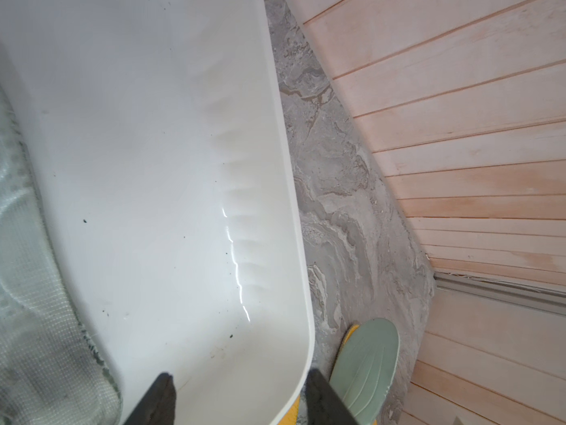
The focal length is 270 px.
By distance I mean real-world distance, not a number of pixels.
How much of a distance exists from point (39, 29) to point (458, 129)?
1.439ft

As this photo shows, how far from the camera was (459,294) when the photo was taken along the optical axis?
751mm

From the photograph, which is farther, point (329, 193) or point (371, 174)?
point (371, 174)

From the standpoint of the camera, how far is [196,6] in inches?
7.34

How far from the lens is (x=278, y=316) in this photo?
0.245m

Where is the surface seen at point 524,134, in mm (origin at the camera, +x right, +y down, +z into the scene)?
(278, -84, 375)

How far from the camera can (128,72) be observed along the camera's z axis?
0.173m

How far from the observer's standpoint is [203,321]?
229mm

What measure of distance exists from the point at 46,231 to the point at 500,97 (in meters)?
0.442

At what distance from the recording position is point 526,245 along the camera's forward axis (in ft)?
1.828

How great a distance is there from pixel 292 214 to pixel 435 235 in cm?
53.0

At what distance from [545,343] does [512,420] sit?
16.1 cm

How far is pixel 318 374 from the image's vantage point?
0.090 m

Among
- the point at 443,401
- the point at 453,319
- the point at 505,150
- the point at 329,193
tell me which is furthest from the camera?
the point at 453,319

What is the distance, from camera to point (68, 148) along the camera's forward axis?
0.148 meters

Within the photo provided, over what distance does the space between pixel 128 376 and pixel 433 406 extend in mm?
736

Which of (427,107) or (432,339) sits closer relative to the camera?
(427,107)

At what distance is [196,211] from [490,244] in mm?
598

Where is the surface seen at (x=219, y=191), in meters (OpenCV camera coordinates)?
(-0.057, -0.016, 0.232)

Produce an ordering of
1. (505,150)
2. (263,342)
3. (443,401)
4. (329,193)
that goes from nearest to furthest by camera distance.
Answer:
(263,342), (329,193), (505,150), (443,401)

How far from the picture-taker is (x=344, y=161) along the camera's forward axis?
381 mm

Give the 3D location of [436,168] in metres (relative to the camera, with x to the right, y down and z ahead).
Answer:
(0.231, -0.061, 0.466)

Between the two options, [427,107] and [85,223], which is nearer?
[85,223]
